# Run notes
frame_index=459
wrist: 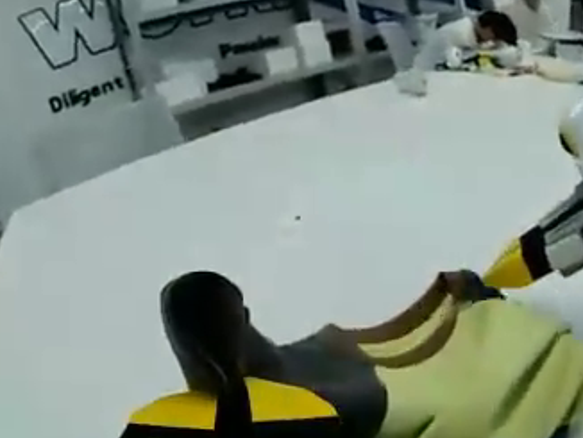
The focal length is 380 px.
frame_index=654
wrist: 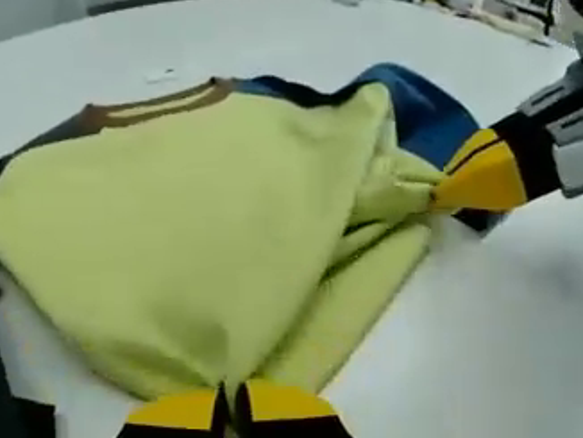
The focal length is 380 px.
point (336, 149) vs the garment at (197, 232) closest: The garment at (197, 232).
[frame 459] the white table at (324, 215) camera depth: 51 cm.
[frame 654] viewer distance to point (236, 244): 16 cm.
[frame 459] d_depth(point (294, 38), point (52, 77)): 39 cm.
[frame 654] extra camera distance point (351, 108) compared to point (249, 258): 11 cm.
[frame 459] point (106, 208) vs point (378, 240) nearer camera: Point (378, 240).
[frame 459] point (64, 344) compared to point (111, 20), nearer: Point (64, 344).
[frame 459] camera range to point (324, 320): 34 cm.
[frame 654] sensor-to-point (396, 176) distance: 19 cm.
